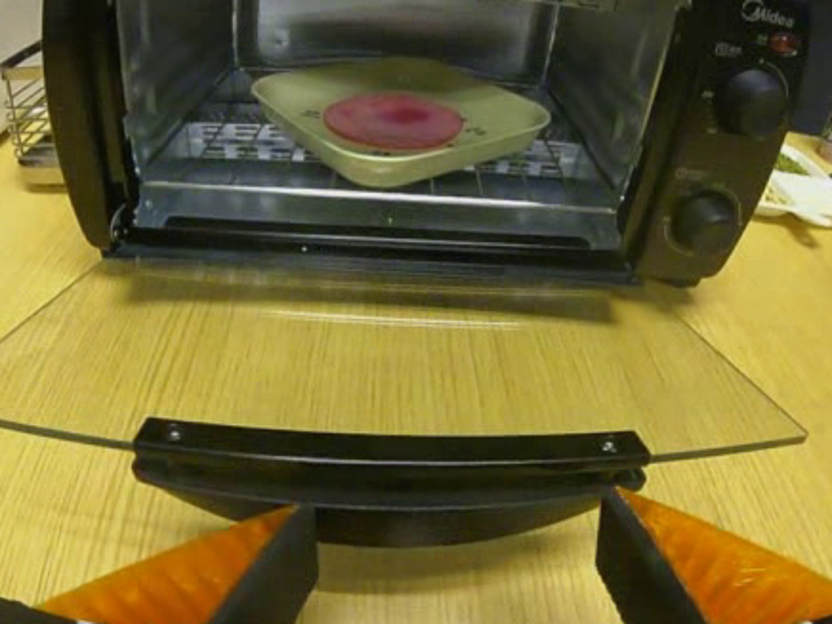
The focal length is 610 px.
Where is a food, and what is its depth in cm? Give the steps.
Location: (374, 119)
Endpoints: (323, 114), (461, 125)
Apparent span = √((461 − 323)² + (125 − 114)²) = 138 px
Actual span ≈ 7.6 cm
Distance from the camera = focal length × actual span ÷ apparent span = 610 × 7.6 ÷ 138 = 33.6 cm
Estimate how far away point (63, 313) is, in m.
0.244
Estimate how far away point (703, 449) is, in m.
0.226
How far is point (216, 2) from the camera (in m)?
0.344
